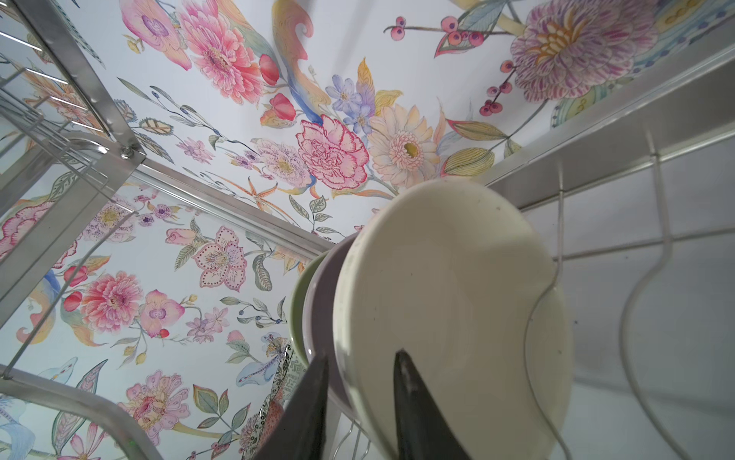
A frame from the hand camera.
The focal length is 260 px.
farther one between the point at x=295, y=102 and the point at x=212, y=347 = The point at x=212, y=347.
the point at x=75, y=358 distance from lens = 574 mm.
measured distance the point at x=123, y=250 to the point at x=289, y=63 = 677 mm.
